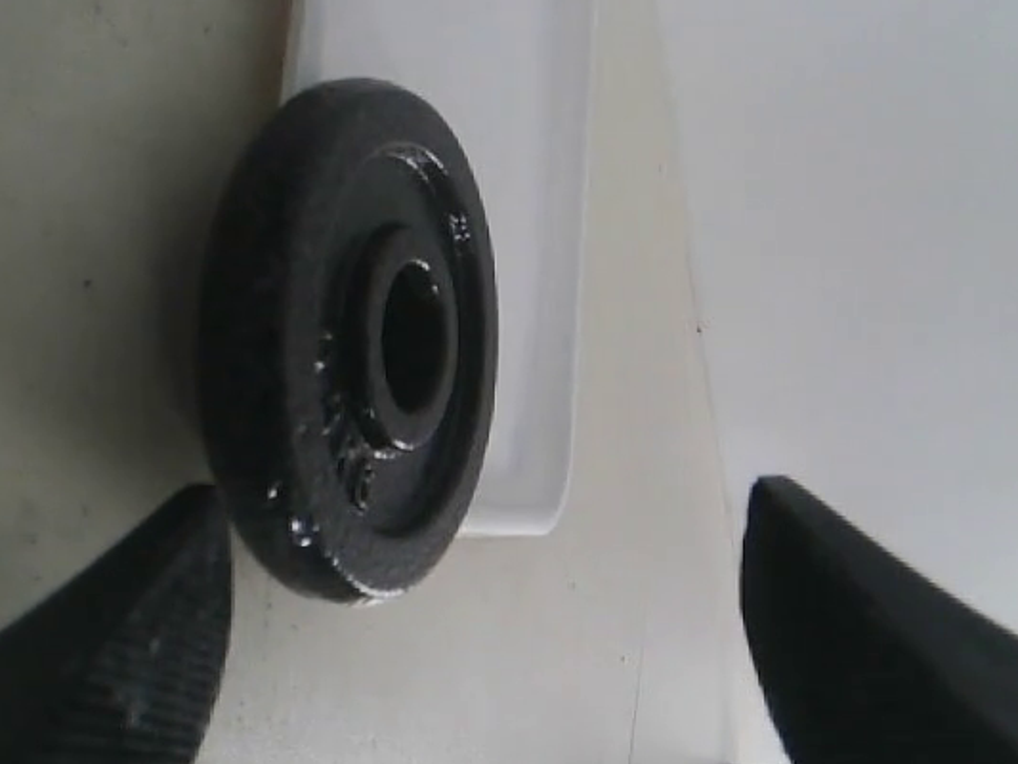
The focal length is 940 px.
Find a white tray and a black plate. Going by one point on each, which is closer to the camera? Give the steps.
White tray: pixel (444, 8), depth ≈ 24.3 cm
Black plate: pixel (360, 333), depth ≈ 14.9 cm
Depths: 14.9 < 24.3
Answer: black plate
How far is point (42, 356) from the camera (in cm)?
12.1
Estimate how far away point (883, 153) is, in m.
0.615
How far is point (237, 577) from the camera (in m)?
0.159
